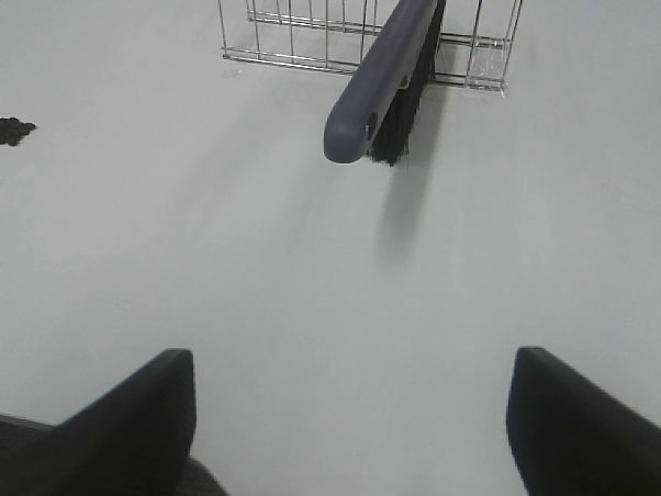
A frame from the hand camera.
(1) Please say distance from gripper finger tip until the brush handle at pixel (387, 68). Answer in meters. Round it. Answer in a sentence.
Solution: That's about 0.29 metres.
